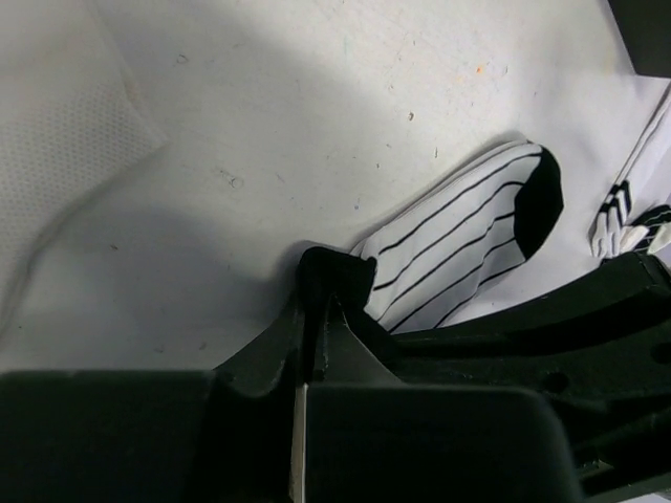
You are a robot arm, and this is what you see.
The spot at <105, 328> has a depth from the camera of 10.8 centimeters.
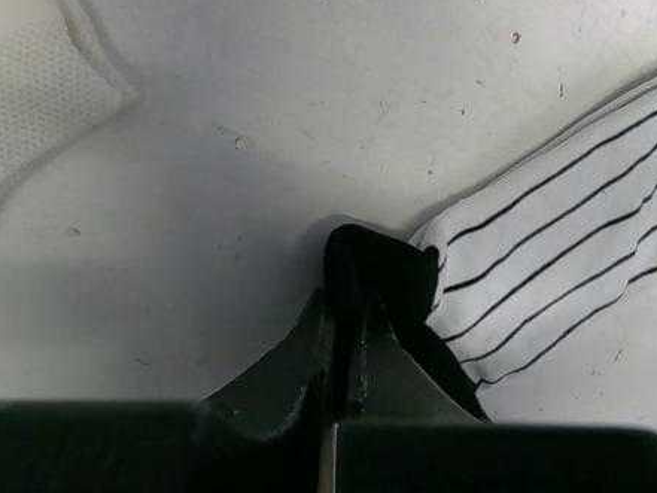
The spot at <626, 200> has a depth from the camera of 18.5 centimeters.
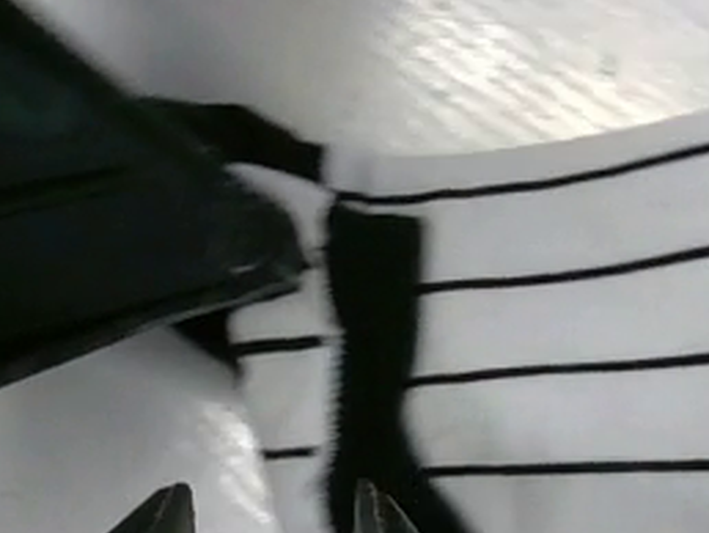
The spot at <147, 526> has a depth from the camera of 12.3 centimeters.
